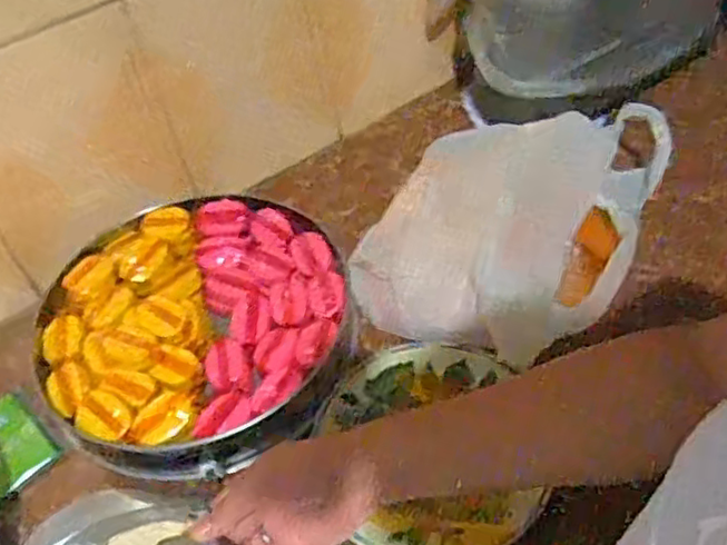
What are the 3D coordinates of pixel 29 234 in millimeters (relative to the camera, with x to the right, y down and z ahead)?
(-337, -39, 757)

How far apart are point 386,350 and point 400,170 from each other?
26.9 centimetres

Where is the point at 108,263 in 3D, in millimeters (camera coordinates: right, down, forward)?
(-245, -9, 721)

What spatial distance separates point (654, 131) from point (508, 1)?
0.200 metres

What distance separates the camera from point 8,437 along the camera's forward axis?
2.206ft

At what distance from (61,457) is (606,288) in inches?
20.72

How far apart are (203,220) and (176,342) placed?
13.8 cm

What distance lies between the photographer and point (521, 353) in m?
0.672

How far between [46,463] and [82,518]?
0.075 m

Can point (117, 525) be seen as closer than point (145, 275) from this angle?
Yes

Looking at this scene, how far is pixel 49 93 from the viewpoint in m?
0.679

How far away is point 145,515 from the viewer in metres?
0.622

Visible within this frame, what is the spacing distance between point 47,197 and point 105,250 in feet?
0.277

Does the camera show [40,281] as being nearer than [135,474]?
No

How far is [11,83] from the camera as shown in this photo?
0.649 metres

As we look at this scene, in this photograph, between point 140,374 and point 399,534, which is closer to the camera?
point 399,534

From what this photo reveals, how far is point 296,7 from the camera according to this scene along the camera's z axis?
0.809m

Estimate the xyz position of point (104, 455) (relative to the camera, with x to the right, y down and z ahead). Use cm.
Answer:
(-22.4, 15.9, 64.8)

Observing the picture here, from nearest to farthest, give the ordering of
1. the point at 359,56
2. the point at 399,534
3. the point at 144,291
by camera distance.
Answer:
the point at 399,534 → the point at 144,291 → the point at 359,56

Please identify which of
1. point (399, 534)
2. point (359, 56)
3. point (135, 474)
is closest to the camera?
point (399, 534)

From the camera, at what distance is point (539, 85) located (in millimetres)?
818

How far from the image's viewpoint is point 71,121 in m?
0.715

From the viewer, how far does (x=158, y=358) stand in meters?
0.663
